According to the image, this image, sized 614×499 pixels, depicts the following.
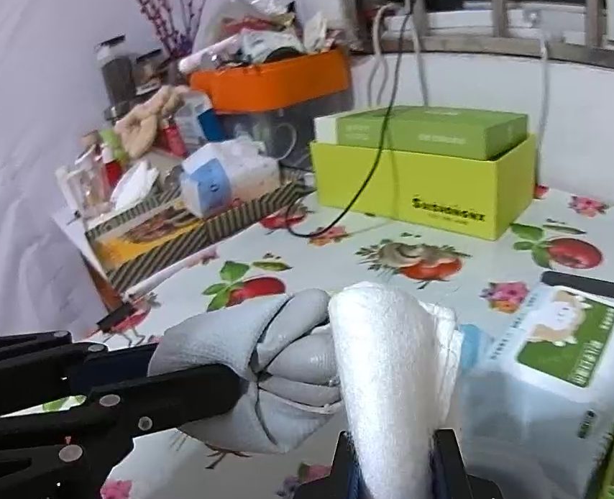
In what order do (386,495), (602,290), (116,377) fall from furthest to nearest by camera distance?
(602,290) → (116,377) → (386,495)

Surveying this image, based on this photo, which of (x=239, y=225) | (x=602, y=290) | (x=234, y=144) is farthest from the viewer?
(x=234, y=144)

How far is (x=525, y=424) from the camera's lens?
20.1 cm

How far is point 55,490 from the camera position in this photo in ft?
0.287

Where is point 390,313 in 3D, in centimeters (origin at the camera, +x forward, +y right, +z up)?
(10.9, 2.1, -1.6)

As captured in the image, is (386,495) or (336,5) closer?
(386,495)

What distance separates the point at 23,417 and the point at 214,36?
79.4 cm

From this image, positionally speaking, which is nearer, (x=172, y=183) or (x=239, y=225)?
(x=239, y=225)

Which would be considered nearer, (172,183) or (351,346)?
(351,346)

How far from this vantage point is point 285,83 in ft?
2.226

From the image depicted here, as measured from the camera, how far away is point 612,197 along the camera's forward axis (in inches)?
19.54

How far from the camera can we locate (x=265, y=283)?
0.485m

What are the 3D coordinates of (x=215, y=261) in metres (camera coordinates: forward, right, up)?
(0.559, -0.117, -0.013)

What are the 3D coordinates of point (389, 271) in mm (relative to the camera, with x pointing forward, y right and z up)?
(455, 85, -22)

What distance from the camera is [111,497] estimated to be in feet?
0.901

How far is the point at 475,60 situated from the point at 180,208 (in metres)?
0.539

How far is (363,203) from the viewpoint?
0.586 metres

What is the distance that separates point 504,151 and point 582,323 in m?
0.285

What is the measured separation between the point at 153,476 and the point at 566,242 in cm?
47.9

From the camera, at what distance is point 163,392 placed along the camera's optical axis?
5.30 inches

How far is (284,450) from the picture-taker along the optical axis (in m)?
0.150

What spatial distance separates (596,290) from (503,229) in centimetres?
15.5

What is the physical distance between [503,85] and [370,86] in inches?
10.09
